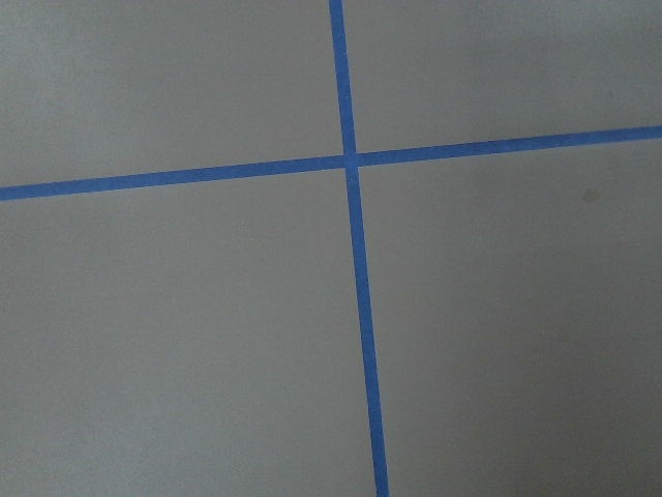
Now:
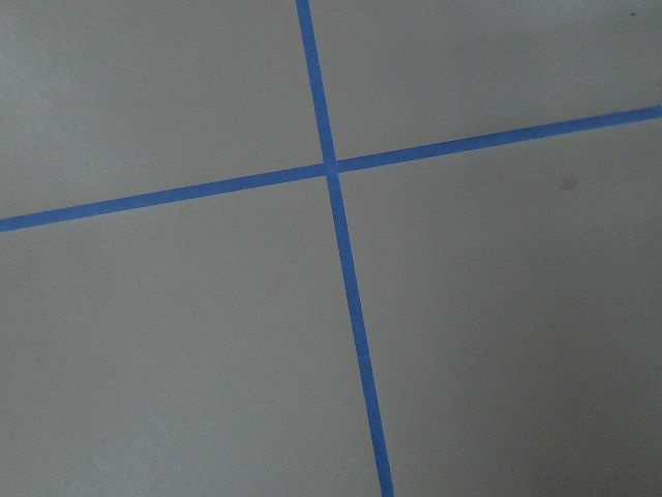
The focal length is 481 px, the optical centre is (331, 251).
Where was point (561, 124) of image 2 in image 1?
[588, 134]
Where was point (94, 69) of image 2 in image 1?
[114, 40]
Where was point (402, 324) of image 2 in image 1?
[411, 325]
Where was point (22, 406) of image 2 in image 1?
[17, 379]
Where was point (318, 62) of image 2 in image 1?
[345, 50]
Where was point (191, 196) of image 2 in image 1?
[205, 178]
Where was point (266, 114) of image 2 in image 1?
[288, 100]
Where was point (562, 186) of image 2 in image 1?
[584, 198]
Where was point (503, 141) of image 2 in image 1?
[528, 146]
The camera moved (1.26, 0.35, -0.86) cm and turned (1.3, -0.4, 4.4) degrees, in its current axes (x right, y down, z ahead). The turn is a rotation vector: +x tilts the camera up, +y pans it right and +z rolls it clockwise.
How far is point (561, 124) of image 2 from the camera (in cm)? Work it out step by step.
In image 1: (588, 134)
Lens distortion: small
With the camera's turn undone = (588, 134) rotated by (-1.3, 0.4, -4.4) degrees = (582, 126)
Disparity in x = 582 - 561 = 21 px
Pixels from centre = 582 - 331 = 251 px
Depth = (focal length * move right - pixels from centre * move ahead) / disparity = (481 * 1.26 - 251 * (-0.86)) / 21 = (606.06 - (-215.86)) / 21 = 821.92 / 21 = 39.1 cm
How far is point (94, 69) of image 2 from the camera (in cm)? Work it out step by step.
In image 1: (114, 40)
Lens distortion: small
With the camera's turn undone = (114, 40) rotated by (-1.3, 0.4, -4.4) degrees = (105, 70)
Disparity in x = 105 - 94 = 11 px
Pixels from centre = 105 - 331 = -226 px
Depth = (focal length * move right - pixels from centre * move ahead) / disparity = (481 * 1.26 - (-226) * (-0.86)) / 11 = (606.06 - 194.36) / 11 = 411.7 / 11 = 37.4 cm
